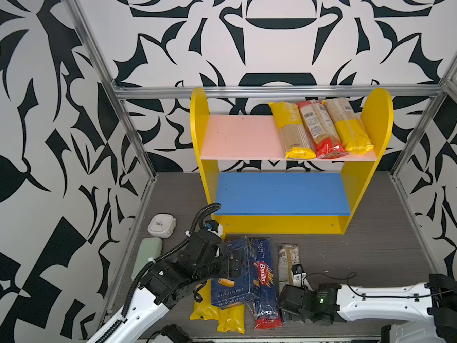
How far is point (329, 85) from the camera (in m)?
0.954
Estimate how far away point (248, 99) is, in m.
0.993
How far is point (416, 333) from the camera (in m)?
0.551
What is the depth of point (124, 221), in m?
1.051
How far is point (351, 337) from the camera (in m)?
0.795
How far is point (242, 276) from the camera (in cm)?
79.3
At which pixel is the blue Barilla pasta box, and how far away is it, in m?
(236, 291), 0.770 m
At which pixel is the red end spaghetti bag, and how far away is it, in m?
(322, 130), 0.729 m
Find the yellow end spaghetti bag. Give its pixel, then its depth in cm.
(354, 136), 71.9 cm
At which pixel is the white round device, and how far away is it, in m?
(160, 225), 1.001 m
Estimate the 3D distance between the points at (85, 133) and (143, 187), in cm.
44.2
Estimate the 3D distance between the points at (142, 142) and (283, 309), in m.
0.935
